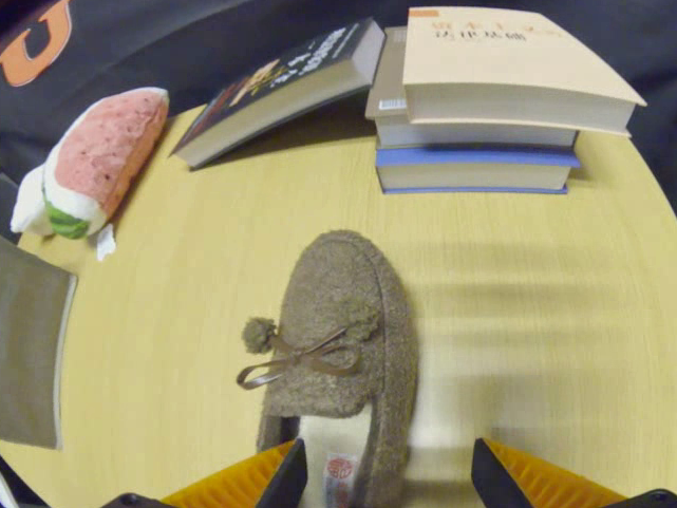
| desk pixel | x=559, y=335 |
